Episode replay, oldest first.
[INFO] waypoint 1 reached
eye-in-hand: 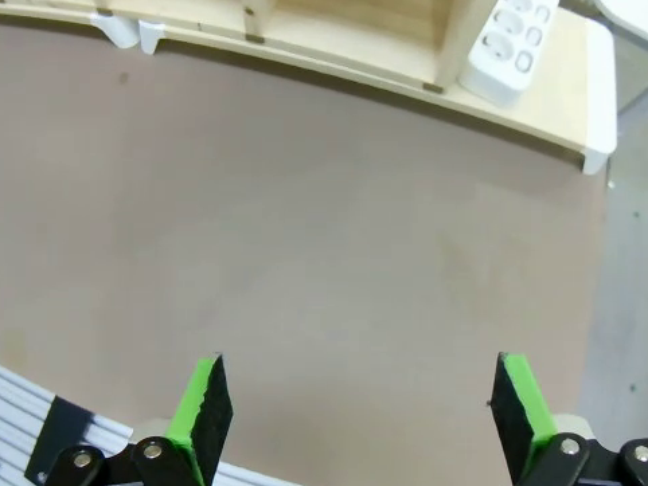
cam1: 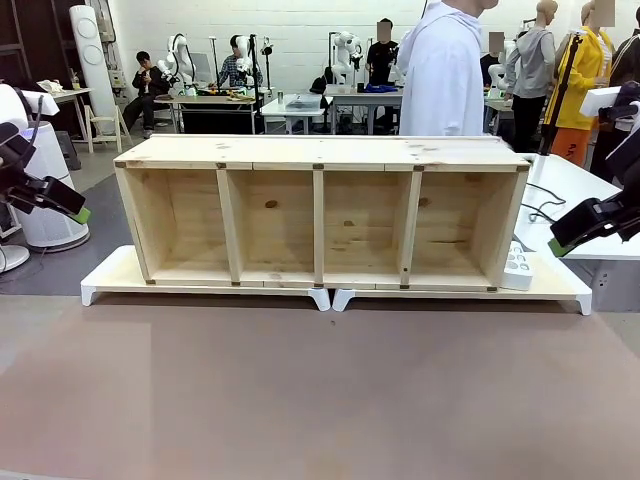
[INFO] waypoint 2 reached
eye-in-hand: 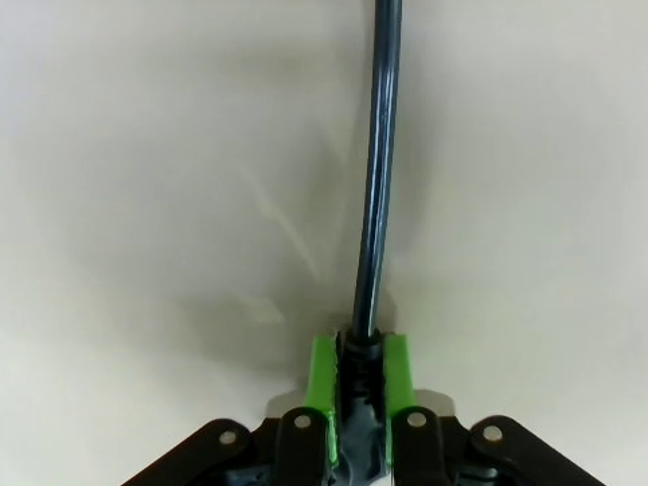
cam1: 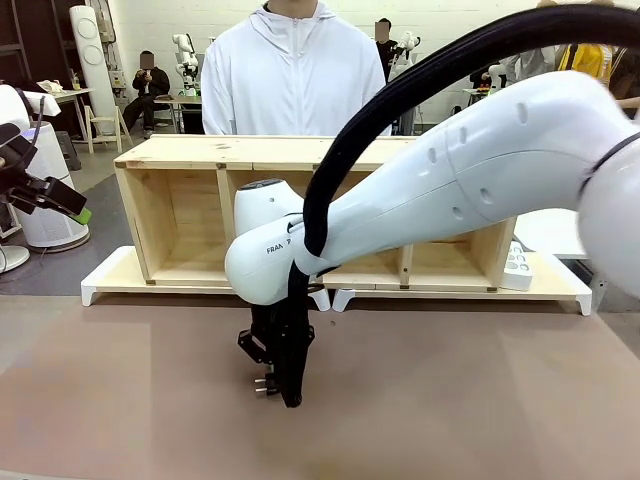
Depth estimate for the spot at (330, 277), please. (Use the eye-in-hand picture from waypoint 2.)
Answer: Maybe 15 cm.
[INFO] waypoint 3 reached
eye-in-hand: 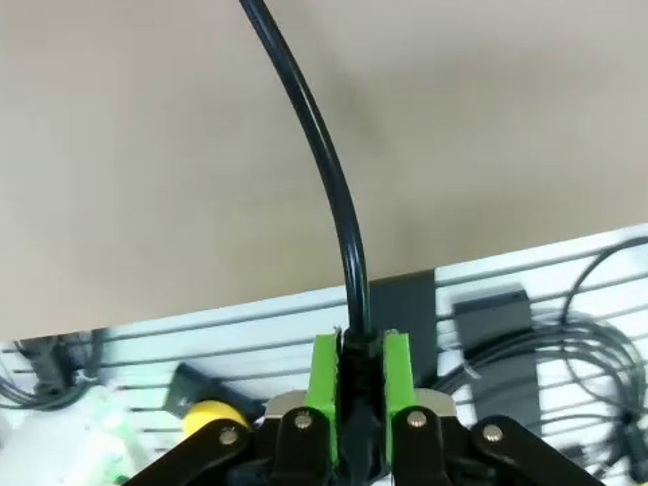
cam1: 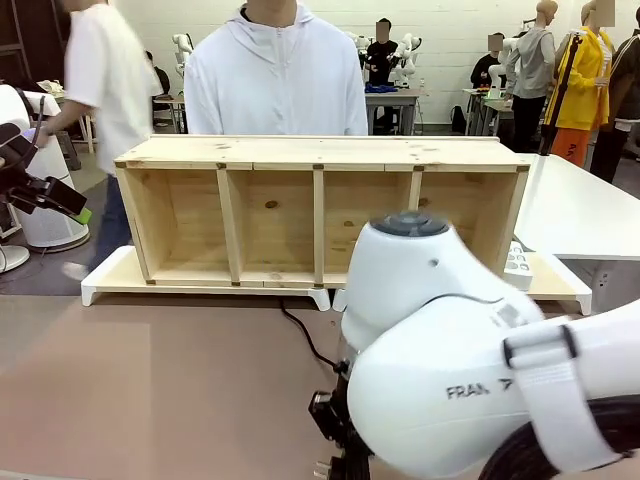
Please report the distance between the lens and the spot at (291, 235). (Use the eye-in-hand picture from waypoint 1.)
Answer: About 49 cm from the camera.
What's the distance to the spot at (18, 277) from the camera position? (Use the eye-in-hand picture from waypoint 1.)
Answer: 47 cm from the camera.
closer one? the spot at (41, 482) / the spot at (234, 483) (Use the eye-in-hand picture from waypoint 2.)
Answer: Looks like the spot at (234, 483).
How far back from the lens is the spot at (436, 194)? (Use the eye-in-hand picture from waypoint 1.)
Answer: About 51 cm from the camera.
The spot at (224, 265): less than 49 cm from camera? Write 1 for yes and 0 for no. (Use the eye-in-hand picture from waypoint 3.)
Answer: 1
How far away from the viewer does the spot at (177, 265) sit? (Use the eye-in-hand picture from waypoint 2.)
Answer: 15 cm or so.
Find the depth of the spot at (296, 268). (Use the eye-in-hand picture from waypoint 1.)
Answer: Around 48 cm.
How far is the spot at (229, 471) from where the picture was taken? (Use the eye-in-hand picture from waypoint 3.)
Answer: Roughly 10 cm.
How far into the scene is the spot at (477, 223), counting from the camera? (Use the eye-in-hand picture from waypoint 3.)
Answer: I'd estimate 19 cm.
